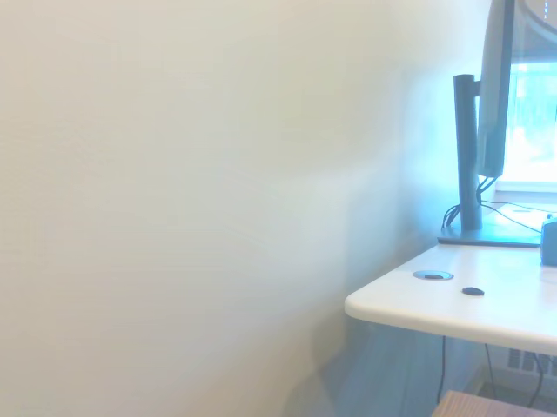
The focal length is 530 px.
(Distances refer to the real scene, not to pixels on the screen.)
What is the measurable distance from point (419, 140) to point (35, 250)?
3.366 ft

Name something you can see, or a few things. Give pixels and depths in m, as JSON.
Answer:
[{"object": "white desk", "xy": [470, 304], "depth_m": 0.754}]

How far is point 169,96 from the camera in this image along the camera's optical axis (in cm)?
57.9

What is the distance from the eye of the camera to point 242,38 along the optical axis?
0.680m

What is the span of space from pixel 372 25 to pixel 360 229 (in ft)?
1.275

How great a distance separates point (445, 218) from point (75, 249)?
1046 millimetres

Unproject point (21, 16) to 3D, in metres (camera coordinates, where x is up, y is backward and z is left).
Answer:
(0.157, -0.433, 0.205)

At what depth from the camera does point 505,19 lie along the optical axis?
2.740ft

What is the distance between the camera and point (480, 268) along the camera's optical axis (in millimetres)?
961

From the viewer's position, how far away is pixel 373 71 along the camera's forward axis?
3.394 ft

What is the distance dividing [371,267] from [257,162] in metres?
0.467

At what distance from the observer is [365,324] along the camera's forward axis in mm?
1098

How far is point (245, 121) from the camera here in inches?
27.49

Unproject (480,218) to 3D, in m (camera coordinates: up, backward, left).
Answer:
(-0.017, -1.277, -0.483)

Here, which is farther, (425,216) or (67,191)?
(425,216)

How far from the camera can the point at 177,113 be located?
59.1cm

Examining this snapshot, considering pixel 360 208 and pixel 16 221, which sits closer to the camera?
pixel 16 221

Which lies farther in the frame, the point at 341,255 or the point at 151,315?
the point at 341,255
